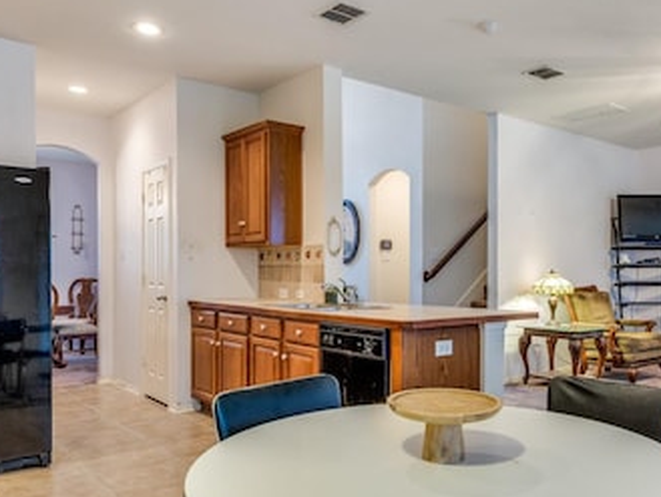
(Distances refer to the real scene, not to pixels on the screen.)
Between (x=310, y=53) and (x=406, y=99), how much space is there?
3031 mm

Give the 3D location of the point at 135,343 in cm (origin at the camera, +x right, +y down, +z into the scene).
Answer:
(-173, 87, 601)

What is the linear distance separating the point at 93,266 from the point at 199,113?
5350mm

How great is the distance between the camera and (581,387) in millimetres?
1826

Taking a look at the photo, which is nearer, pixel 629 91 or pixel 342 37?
pixel 342 37

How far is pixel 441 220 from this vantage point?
8.00 meters

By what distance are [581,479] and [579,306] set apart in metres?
5.56

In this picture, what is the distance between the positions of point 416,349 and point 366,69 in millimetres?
2472

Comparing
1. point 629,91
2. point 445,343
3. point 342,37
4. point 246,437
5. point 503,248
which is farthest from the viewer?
point 503,248

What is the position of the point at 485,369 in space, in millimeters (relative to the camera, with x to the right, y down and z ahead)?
(892, 693, 3482)

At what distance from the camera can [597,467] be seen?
1194 mm

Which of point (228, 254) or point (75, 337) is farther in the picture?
point (75, 337)

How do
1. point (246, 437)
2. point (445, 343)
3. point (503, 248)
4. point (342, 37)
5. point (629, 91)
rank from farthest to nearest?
point (503, 248), point (629, 91), point (342, 37), point (445, 343), point (246, 437)

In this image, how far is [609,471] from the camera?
1.17m

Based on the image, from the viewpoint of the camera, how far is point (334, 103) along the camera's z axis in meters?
4.77

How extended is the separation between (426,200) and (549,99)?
2.64m

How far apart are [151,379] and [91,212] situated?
16.4 ft

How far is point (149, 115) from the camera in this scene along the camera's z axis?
5.79 meters

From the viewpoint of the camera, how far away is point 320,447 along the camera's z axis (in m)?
1.41

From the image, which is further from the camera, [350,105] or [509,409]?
[350,105]

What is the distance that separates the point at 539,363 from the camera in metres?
6.44

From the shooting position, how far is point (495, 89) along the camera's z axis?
5230 millimetres

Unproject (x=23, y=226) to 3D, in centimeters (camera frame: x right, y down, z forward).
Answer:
(-170, -12, 384)
